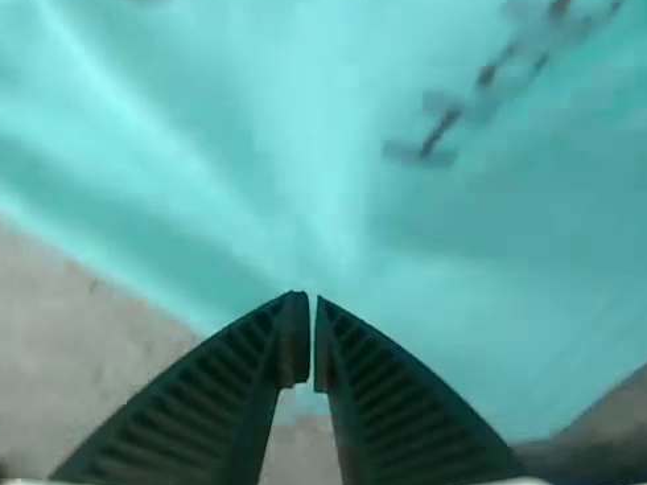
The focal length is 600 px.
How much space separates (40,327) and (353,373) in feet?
0.433

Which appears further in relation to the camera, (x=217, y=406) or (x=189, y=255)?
(x=189, y=255)

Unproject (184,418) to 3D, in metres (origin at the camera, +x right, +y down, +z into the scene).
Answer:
(-0.021, 0.027, 0.094)

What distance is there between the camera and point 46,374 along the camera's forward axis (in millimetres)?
211

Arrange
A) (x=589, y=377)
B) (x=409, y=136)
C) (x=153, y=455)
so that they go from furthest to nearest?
(x=589, y=377)
(x=409, y=136)
(x=153, y=455)

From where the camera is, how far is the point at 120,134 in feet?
0.498

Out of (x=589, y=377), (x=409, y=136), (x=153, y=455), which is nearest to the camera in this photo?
(x=153, y=455)

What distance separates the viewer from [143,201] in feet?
0.542

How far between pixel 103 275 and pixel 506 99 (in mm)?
124

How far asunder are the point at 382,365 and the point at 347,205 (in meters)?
0.050

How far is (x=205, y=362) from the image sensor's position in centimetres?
10.7

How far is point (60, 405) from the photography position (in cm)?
21.9

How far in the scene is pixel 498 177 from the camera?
0.143 m

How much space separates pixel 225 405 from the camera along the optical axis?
0.320ft

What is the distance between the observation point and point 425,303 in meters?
0.161

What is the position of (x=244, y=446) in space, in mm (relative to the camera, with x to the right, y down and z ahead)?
(-12, 31, 95)

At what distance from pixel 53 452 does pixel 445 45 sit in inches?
8.24

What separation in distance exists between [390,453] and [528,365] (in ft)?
0.335

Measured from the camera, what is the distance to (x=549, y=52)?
126mm

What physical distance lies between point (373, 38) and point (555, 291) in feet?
0.272

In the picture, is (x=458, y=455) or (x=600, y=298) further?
(x=600, y=298)

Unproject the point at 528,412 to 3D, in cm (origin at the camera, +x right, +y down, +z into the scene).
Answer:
(6.4, 5.3, 18.8)

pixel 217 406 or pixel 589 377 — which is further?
pixel 589 377
